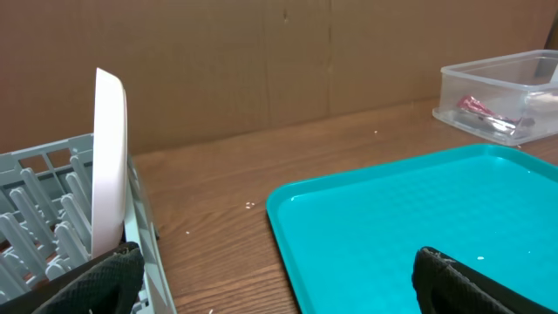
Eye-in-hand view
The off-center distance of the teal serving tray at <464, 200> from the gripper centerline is 24.5 cm to the right.
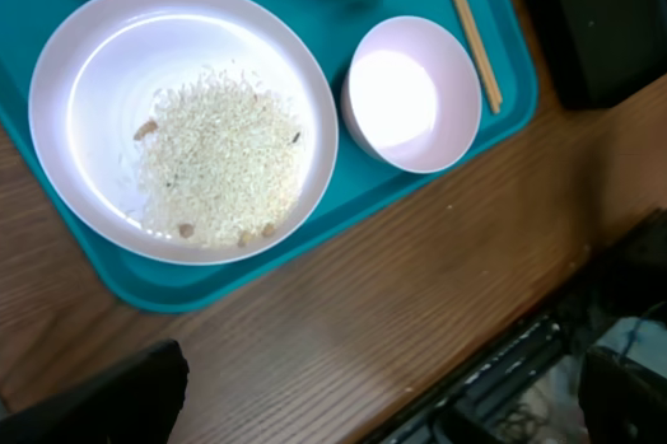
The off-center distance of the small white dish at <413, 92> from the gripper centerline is 2.5 cm to the right.
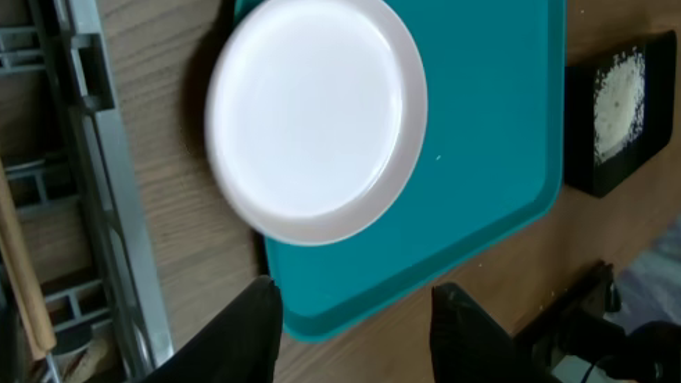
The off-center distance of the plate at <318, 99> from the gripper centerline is 3.0 cm to the left.
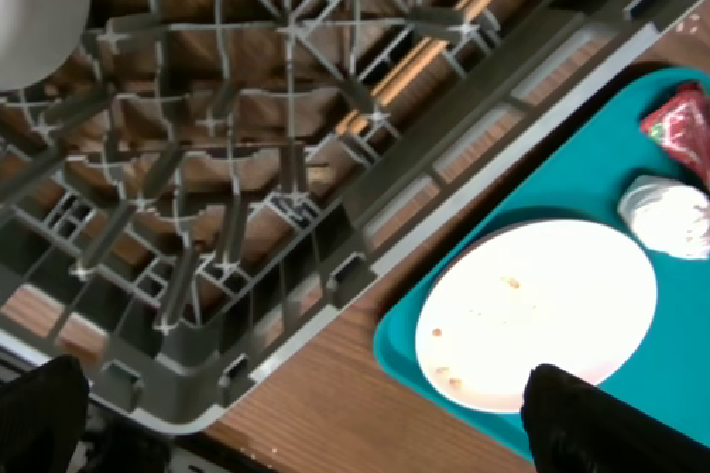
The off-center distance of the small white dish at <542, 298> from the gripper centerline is 18.7 cm to the right.
